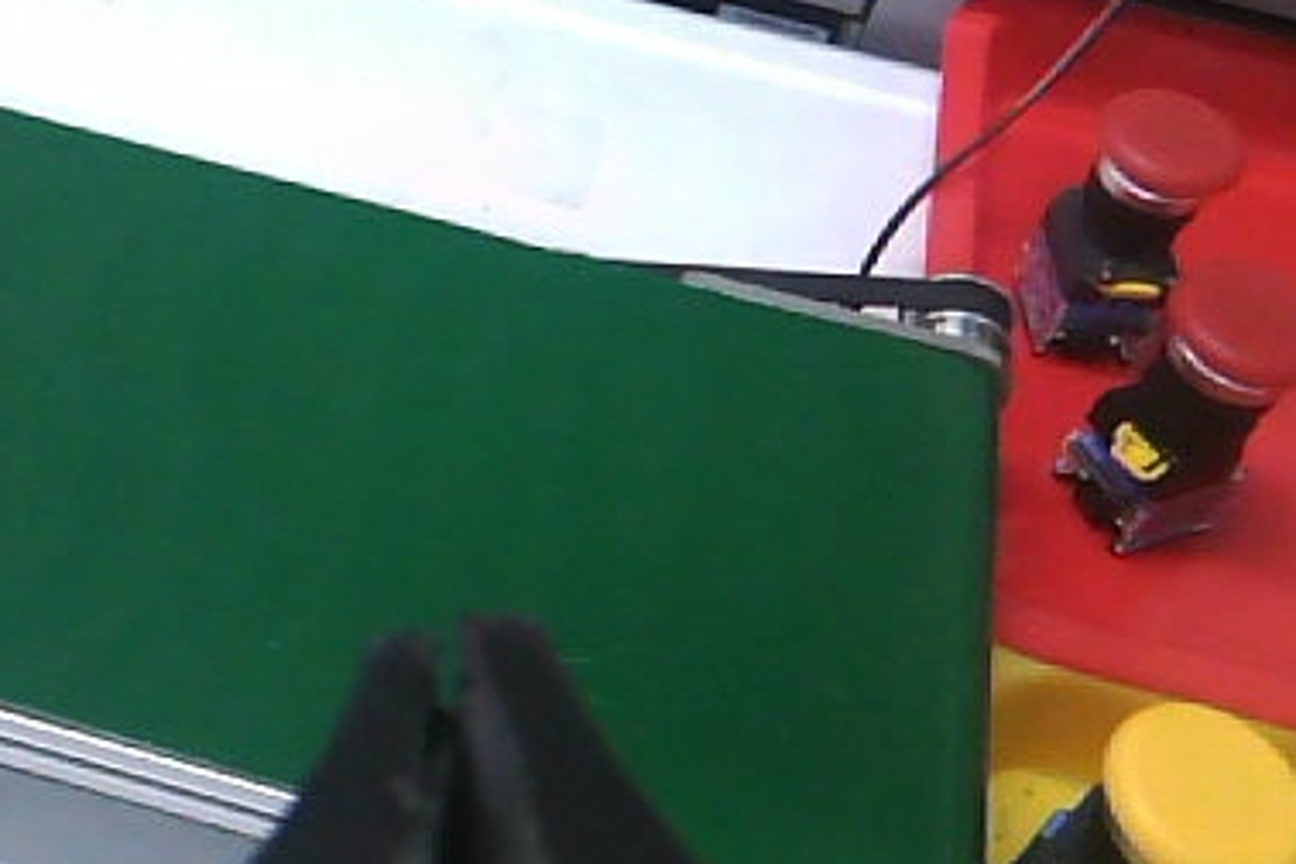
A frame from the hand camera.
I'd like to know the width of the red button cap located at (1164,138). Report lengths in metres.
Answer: 0.036 m
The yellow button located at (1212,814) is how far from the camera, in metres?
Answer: 0.310 m
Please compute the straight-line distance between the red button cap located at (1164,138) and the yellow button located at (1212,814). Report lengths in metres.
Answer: 0.189 m
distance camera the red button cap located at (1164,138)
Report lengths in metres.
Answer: 0.435 m
